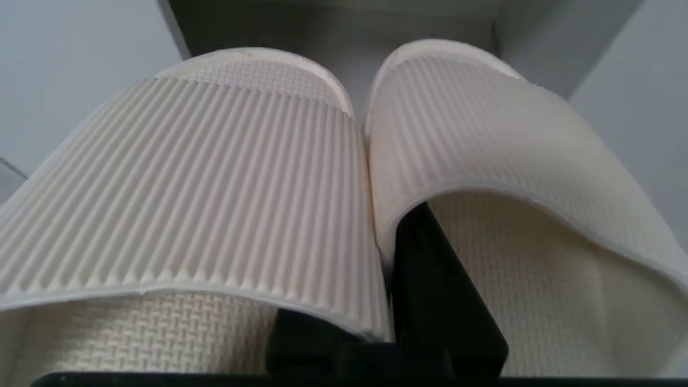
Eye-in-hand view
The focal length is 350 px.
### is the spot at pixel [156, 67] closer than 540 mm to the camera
yes

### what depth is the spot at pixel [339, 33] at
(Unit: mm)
approximately 464 mm

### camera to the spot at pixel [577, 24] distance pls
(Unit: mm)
approximately 248 mm

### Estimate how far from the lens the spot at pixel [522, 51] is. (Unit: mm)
approximately 348 mm

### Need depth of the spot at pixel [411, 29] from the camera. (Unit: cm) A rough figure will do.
approximately 46 cm

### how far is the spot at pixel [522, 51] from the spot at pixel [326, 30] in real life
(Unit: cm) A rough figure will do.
approximately 25 cm

